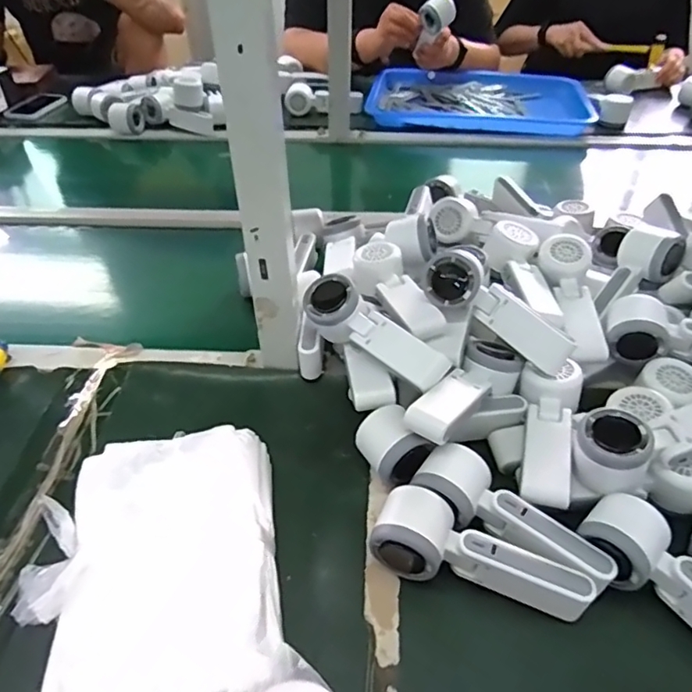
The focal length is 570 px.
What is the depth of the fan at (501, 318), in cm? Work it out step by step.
Edge pixels: (429, 261), (567, 357)
Real span ≈ 16.6 cm
Span in the image = √((567 − 429)² + (357 − 261)²) = 168 px
Depth = focal length × real span ÷ span in the image = 570 × 16.6 ÷ 168 = 56.3 cm
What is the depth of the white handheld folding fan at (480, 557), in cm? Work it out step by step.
Edge pixels: (380, 513), (577, 620)
Real span ≈ 17.5 cm
Span in the image = √((577 − 380)² + (620 − 513)²) = 224 px
Depth = focal length × real span ÷ span in the image = 570 × 17.5 ÷ 224 = 44.5 cm
